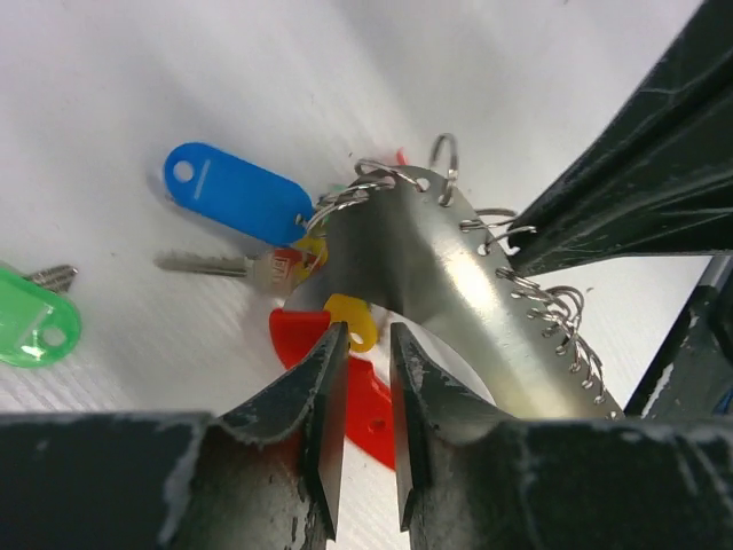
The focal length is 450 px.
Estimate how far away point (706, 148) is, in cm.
8.4
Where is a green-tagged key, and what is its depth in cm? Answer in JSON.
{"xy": [34, 327], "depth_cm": 12.5}
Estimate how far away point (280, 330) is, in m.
0.148
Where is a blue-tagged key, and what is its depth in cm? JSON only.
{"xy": [235, 206], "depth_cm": 15.3}
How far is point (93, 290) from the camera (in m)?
0.137
